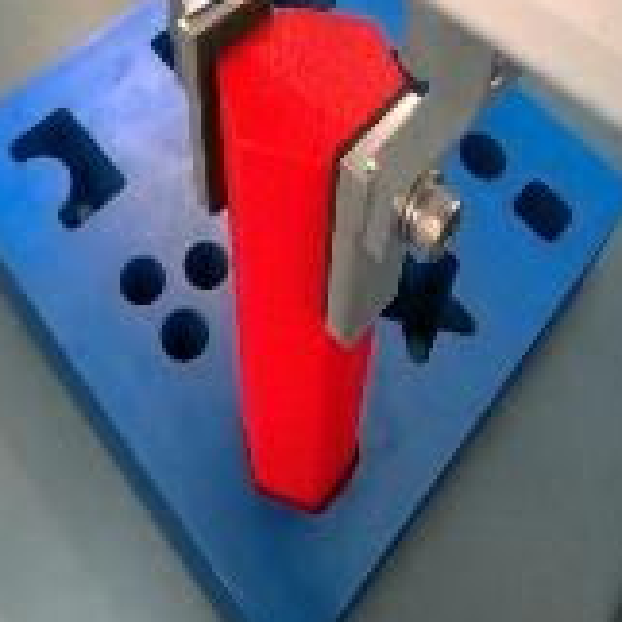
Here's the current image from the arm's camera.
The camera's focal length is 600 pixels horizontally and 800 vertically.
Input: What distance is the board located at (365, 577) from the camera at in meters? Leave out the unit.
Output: 0.201
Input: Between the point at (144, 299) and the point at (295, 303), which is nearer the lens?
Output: point at (295, 303)
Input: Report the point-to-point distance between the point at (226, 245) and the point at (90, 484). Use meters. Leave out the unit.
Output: 0.098
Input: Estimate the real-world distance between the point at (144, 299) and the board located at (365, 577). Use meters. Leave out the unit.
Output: 0.127
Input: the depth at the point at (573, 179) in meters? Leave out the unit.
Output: 0.290
